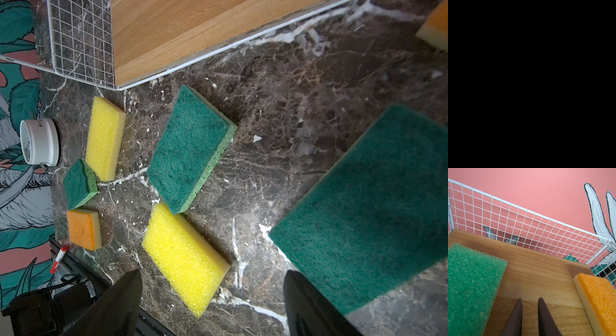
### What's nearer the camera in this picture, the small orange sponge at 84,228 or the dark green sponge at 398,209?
The dark green sponge.

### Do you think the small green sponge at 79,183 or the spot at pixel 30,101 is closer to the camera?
The small green sponge at 79,183.

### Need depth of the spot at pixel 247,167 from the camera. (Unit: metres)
Approximately 0.185 m.

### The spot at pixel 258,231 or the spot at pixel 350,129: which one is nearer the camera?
The spot at pixel 350,129.

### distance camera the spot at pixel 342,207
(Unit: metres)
Approximately 0.129 m.

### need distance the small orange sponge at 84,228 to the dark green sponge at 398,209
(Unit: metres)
Approximately 0.467 m.

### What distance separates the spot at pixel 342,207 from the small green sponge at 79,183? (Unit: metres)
Approximately 0.427 m.

